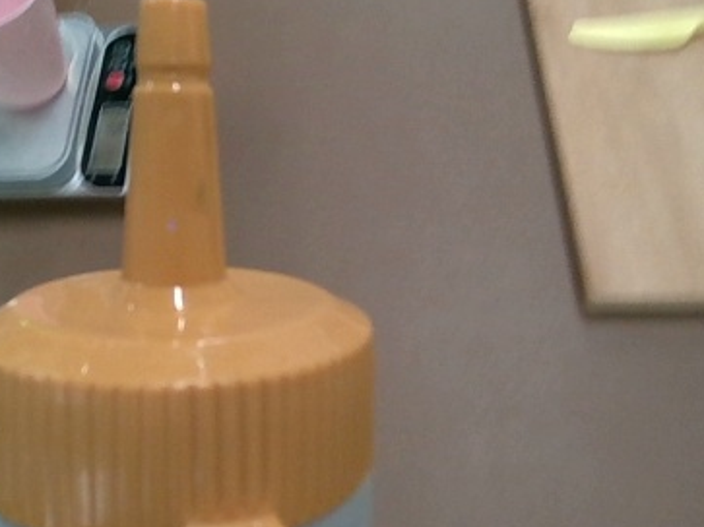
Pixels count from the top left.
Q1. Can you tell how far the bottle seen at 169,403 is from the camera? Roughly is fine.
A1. Roughly 7 cm from the viewpoint.

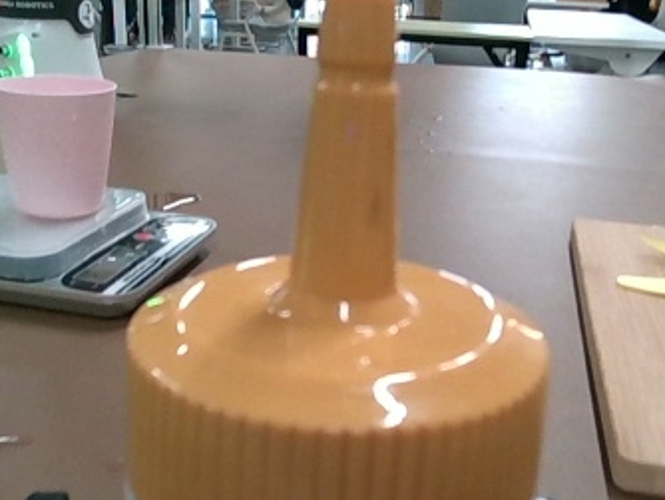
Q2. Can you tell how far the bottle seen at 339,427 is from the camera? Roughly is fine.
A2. Roughly 8 cm from the viewpoint.

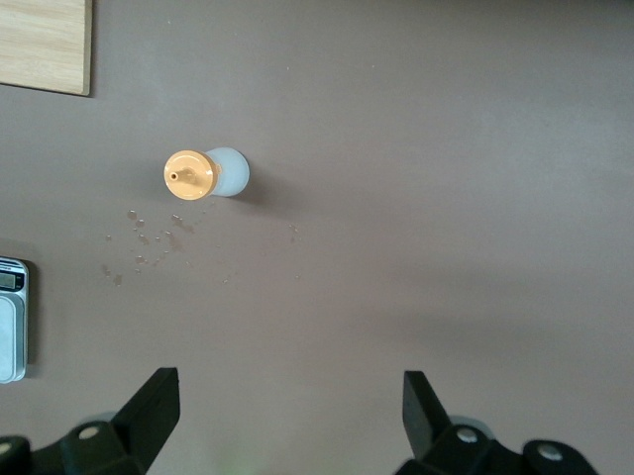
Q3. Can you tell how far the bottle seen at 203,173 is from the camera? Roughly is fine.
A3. Roughly 41 cm from the viewpoint.

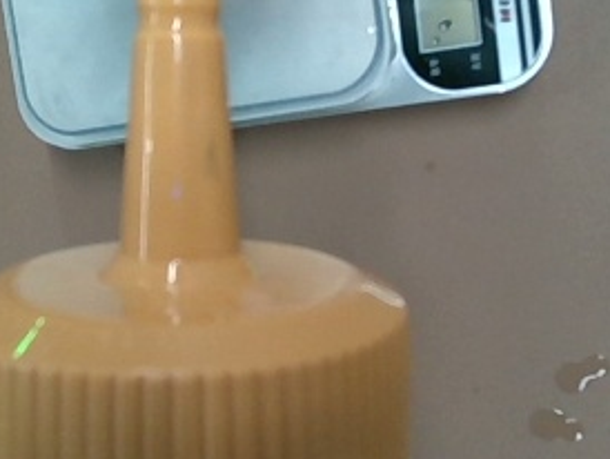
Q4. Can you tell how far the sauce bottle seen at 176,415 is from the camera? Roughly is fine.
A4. Roughly 8 cm from the viewpoint.

